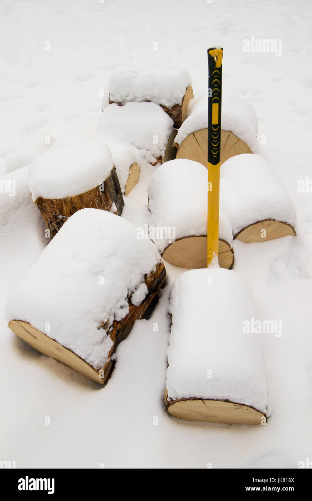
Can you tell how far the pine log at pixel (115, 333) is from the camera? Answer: 101.9 cm.
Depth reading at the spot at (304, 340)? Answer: 111.3 cm.
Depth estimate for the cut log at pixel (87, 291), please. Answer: 95.2 cm.
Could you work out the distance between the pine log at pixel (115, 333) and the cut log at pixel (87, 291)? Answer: 14.8 cm.
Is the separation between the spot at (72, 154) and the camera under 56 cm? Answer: No.
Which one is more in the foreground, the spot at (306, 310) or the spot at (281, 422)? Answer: The spot at (281, 422).
